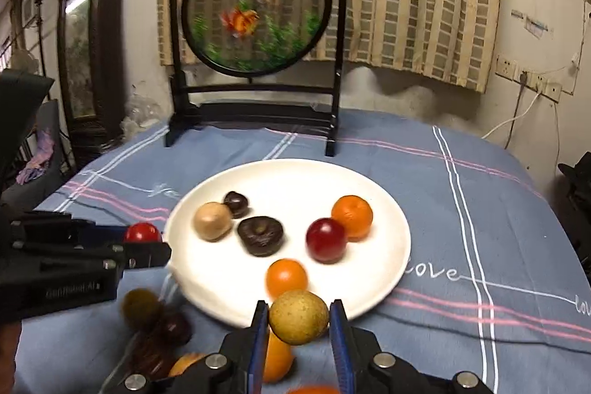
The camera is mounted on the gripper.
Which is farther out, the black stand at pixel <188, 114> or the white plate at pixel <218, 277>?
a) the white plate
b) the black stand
b)
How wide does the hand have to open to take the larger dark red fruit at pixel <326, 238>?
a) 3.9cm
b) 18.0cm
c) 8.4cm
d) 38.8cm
a)
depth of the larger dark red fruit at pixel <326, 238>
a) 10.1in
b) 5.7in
a)
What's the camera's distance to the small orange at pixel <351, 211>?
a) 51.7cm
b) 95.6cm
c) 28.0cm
c)
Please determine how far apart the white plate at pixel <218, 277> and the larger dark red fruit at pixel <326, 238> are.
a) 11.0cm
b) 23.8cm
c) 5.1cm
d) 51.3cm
a)
